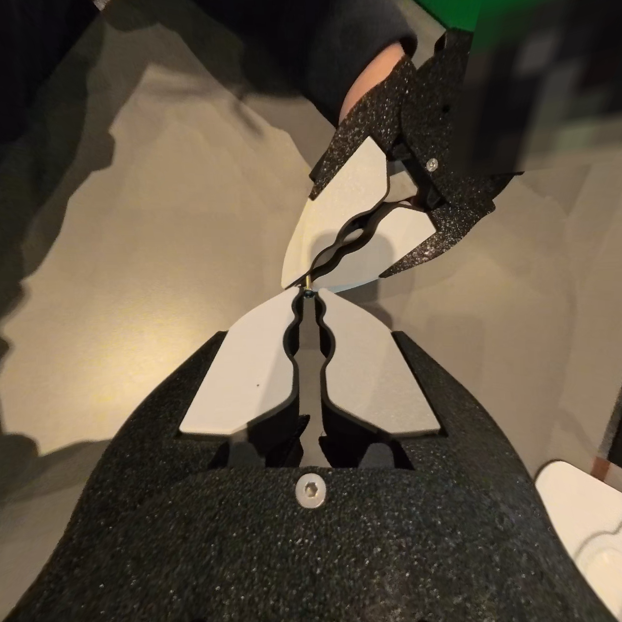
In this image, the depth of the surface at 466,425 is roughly 6.4 centimetres.
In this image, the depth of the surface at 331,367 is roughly 8.0 centimetres.
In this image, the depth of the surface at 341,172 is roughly 13.4 centimetres.
